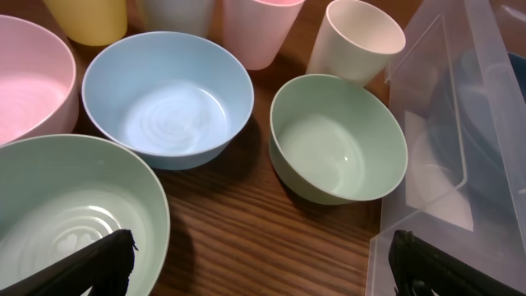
From the hand camera's perspective, the light blue bowl at (168, 90) is offset from the gripper centerline by 1 cm up.
Measured from the fingertips, the large bowl at (80, 189) is 15 cm away.
Measured at the fingertips, my distance to the container at (455, 202) is 11 cm.
Counting only the direction the gripper points, the light blue bowl at (168, 90) is ahead of the jaw tips by 18 cm.
The lateral shift required before the jaws line up with the light blue bowl at (168, 90) is 9 cm left.
